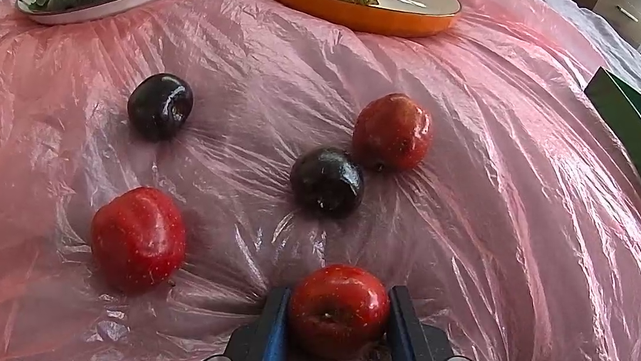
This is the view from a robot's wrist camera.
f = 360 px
Which border of the frame, left or right, lies furthest from the orange plate at (429, 2)?
Left
To protect a centred gripper from the orange plate at (429, 2), on which side should a bumper pad go, right or left?
Right
